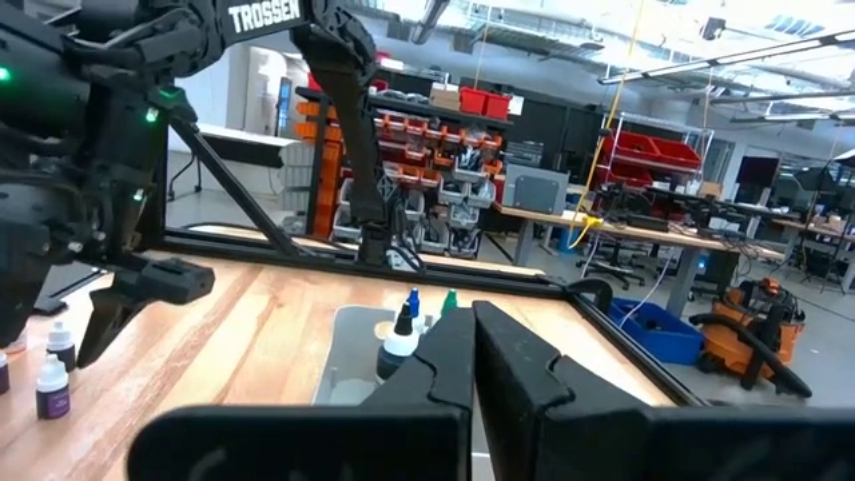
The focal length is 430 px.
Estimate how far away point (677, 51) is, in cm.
472.1
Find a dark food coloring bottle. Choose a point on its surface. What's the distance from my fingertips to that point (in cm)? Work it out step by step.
Where the fingertips would meet: at (471, 317), depth ≈ 10.9 cm
Dark food coloring bottle: at (51, 385), depth ≈ 31.7 cm
Forward = object depth - fingertip depth = 31.7 - 10.9 = 20.8 cm
Right of the fingertips ≈ -29.1 cm
Down from the fingertips ≈ 8.7 cm
Total distance = √(forward² + right² + down²) = √(20.8² + (-29.1)² + 8.7²) = 36.8 cm
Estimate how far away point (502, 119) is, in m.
2.290
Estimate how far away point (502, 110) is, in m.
2.290
